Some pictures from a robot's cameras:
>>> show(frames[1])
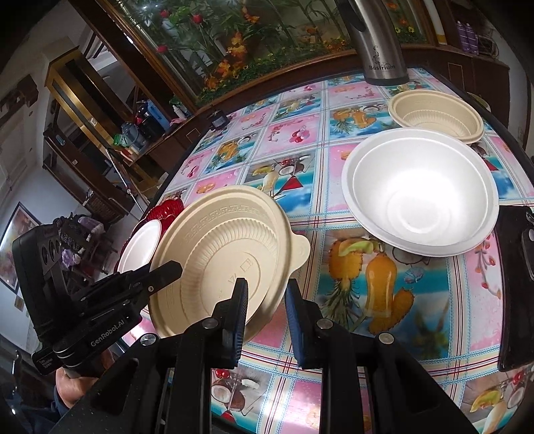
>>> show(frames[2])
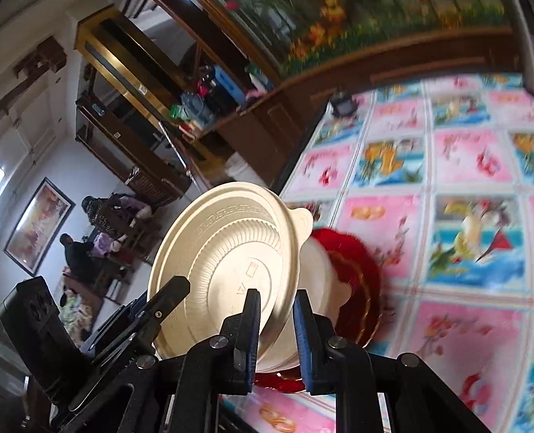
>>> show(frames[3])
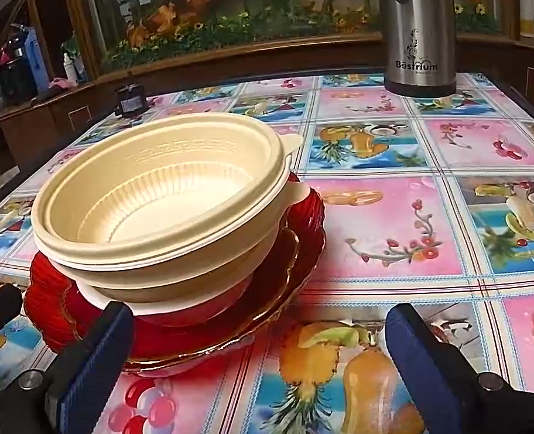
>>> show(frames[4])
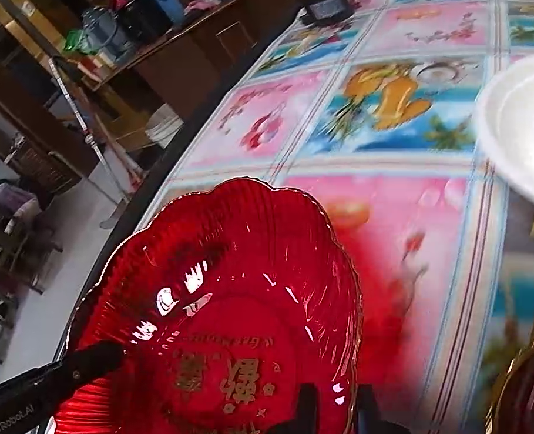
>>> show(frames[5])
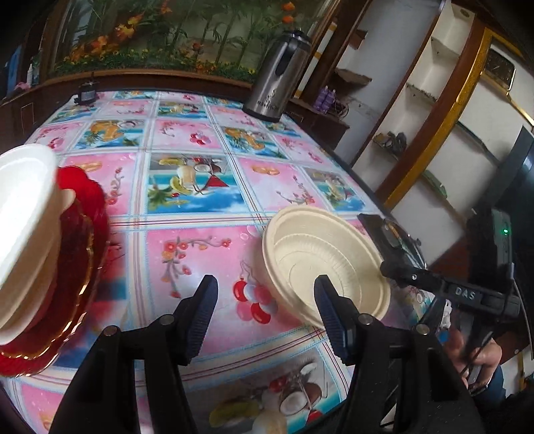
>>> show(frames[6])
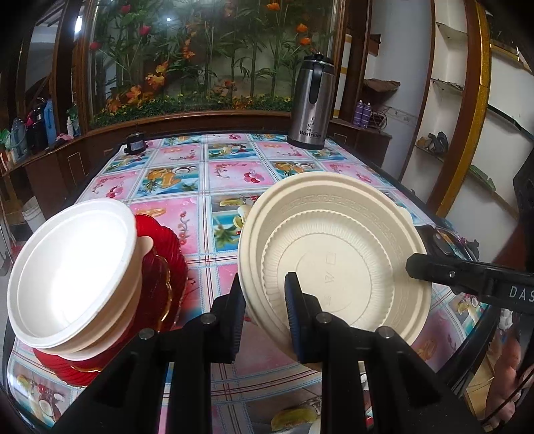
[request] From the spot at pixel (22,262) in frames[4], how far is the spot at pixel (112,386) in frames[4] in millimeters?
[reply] 3152
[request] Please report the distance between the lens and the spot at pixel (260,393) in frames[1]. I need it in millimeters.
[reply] 138
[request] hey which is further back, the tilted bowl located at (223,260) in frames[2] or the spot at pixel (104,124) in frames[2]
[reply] spot at pixel (104,124) in frames[2]
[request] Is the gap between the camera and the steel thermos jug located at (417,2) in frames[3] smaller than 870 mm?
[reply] yes
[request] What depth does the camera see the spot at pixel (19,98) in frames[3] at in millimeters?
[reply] 1467
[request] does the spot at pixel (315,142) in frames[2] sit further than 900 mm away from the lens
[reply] no
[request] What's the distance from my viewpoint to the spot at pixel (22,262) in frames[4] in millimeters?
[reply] 2609
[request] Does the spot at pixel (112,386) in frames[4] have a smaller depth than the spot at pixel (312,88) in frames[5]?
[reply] yes
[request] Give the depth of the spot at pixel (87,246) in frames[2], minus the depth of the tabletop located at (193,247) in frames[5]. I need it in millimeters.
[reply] 2679
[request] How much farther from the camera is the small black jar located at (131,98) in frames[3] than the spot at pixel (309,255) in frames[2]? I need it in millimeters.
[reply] 434
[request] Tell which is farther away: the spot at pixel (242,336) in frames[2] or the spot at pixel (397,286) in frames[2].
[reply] spot at pixel (397,286) in frames[2]
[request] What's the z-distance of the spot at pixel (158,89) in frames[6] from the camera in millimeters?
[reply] 967
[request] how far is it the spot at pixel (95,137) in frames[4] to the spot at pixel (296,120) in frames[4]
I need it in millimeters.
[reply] 2069
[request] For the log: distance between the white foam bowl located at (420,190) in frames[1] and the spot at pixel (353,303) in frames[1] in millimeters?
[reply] 142
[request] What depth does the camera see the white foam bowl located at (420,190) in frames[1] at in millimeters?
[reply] 172
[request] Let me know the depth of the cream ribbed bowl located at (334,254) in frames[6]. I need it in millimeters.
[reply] 173
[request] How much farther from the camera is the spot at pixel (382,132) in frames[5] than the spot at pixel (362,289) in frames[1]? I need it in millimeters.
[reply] 1020
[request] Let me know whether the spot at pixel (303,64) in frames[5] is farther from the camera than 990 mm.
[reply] no
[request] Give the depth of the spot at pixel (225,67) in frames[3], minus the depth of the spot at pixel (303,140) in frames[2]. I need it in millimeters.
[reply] 718
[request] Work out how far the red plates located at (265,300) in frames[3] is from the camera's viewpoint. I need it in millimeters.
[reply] 189
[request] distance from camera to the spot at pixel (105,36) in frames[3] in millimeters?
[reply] 1396
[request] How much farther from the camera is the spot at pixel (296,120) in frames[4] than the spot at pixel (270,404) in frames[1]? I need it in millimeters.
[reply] 176
